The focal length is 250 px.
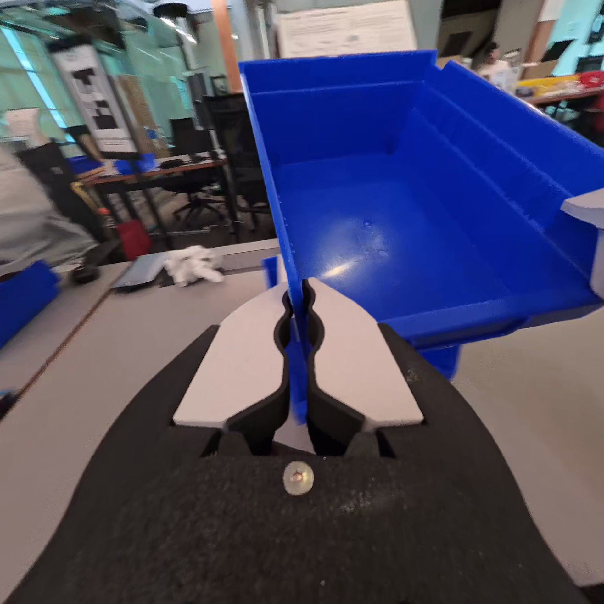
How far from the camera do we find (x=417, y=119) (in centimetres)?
29.6

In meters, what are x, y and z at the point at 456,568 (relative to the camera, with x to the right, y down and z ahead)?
(0.024, 0.041, 0.039)

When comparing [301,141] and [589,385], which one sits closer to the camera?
[301,141]

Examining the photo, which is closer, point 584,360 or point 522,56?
point 584,360

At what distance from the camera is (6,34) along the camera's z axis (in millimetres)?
4570

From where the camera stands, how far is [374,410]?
6.5cm

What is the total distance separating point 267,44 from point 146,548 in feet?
22.43

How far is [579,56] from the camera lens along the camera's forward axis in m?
3.86

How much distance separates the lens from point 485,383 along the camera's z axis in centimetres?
34.9

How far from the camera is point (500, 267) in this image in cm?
22.5

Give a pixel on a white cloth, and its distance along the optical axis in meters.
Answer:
(192,269), 0.616 meters

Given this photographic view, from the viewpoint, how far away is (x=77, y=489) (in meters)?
0.05

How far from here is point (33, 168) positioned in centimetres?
101.7

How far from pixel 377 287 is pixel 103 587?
0.709 ft

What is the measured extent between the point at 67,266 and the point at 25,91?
6.98m

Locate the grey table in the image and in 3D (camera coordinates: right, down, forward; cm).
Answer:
[114, 343], at (-36.9, 8.1, 49.9)

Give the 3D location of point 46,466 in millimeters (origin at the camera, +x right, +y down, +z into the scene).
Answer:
(-332, 214, 329)

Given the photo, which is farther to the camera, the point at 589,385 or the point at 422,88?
the point at 589,385

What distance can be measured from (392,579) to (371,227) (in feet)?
0.86

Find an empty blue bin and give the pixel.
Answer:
(327,124)
